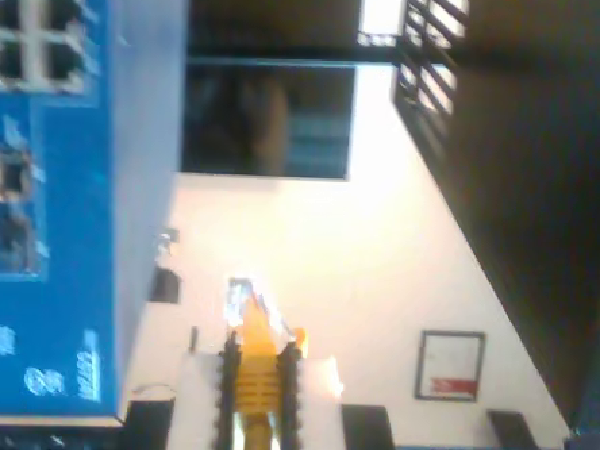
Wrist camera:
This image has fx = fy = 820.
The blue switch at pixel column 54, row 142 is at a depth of 9.3 inches.
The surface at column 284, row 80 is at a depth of 110.7 inches.
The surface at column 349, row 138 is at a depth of 114.6 inches.
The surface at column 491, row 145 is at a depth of 15.4 inches.
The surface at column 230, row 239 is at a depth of 118.9 inches.
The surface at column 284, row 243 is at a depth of 119.8 inches.
